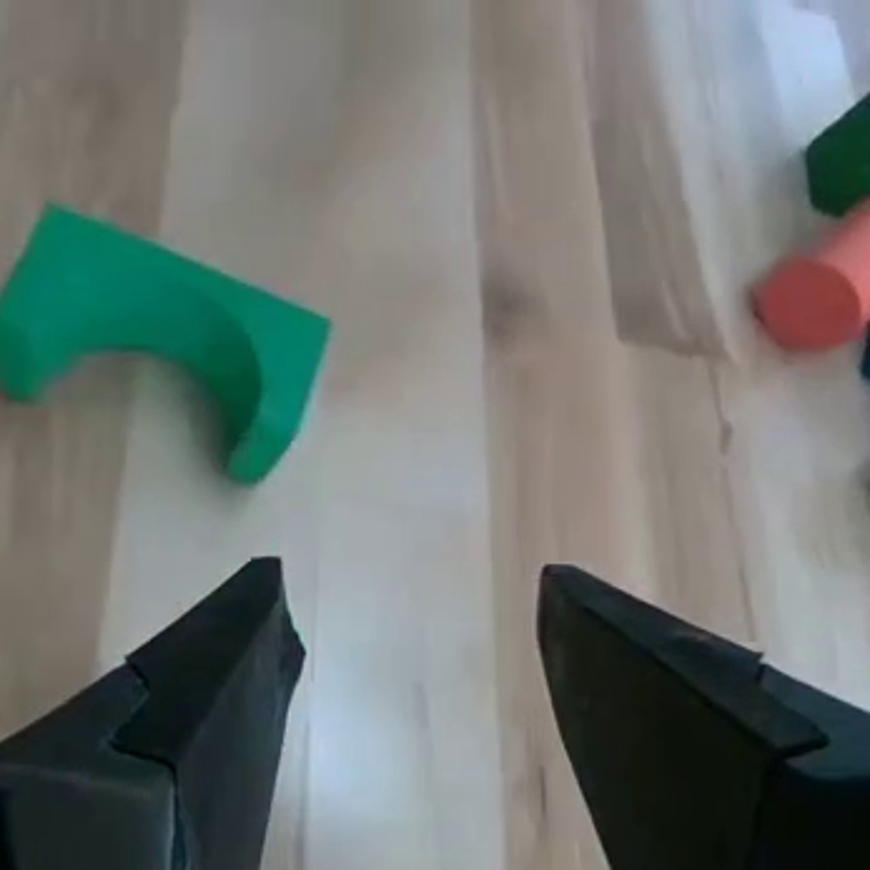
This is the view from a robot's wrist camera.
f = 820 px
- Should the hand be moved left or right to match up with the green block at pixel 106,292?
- The answer is left.
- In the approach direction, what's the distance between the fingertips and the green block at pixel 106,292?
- Approx. 6.8 centimetres.
